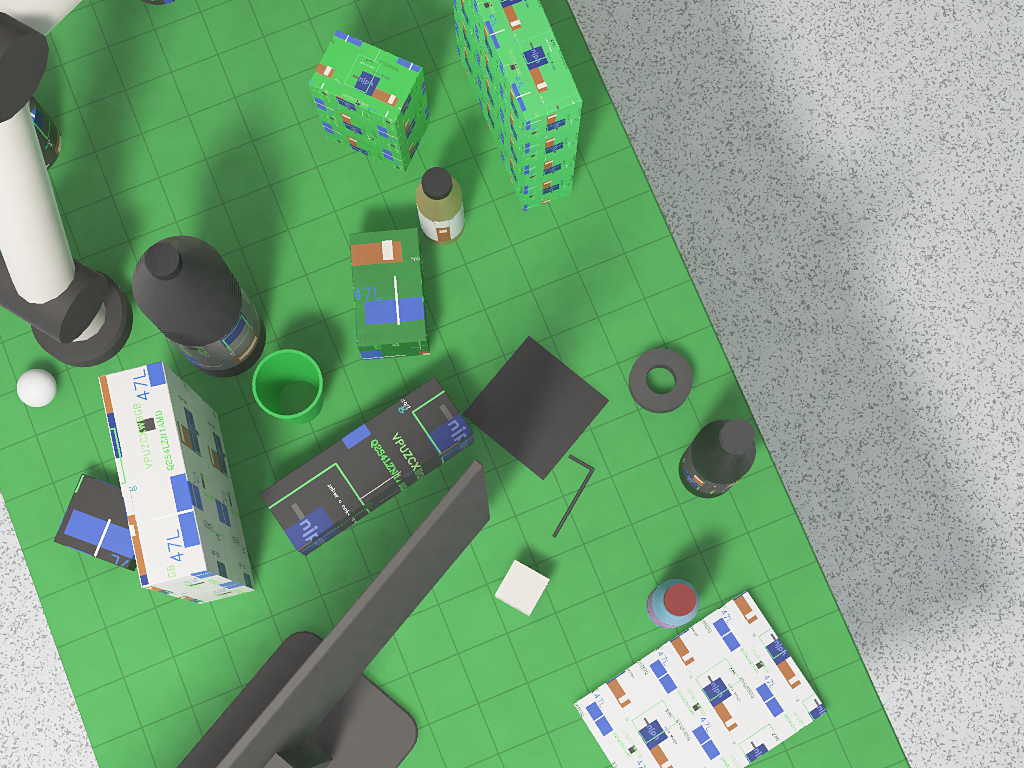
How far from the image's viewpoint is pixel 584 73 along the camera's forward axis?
175.5 centimetres

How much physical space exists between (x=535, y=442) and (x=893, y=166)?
1.01m

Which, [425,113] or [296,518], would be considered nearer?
[296,518]

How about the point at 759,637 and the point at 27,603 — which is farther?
the point at 27,603

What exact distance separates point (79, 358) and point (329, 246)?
0.935 ft

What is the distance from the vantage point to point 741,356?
93.47 inches

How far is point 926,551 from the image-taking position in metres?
2.32

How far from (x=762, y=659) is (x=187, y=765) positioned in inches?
23.10

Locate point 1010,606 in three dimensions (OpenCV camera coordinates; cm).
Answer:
(71.5, 31.9, 230.6)

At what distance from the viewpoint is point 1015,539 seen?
232.4 cm

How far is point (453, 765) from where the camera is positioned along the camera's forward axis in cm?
161.6

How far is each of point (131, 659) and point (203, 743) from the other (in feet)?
0.38

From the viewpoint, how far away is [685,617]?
5.063 feet

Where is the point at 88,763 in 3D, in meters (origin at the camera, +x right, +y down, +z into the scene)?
(-0.596, 0.534, 2.263)

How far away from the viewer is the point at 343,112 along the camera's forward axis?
1.63 meters

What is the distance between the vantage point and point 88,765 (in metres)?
2.26

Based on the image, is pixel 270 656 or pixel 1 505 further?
pixel 1 505
